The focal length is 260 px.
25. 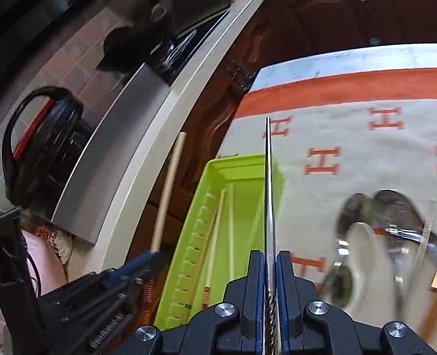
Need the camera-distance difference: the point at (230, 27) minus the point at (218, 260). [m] about 0.260 m
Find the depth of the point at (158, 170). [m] about 0.437 m
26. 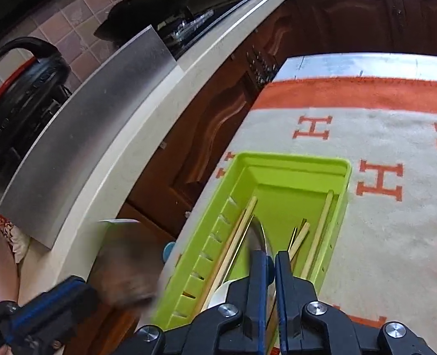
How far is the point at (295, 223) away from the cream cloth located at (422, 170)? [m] about 0.140 m
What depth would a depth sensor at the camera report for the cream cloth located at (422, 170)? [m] about 0.187 m
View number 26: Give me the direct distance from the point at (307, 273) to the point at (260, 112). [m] about 0.251 m
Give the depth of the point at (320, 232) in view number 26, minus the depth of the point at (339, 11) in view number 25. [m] -0.485 m
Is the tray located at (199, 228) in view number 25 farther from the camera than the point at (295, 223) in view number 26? yes
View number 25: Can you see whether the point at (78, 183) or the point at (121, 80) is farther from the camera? the point at (121, 80)
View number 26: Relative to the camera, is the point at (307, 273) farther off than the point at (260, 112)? no
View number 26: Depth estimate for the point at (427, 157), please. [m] about 0.190 m
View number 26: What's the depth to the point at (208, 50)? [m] about 0.388 m
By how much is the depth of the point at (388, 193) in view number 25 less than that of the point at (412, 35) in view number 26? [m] 0.342 m
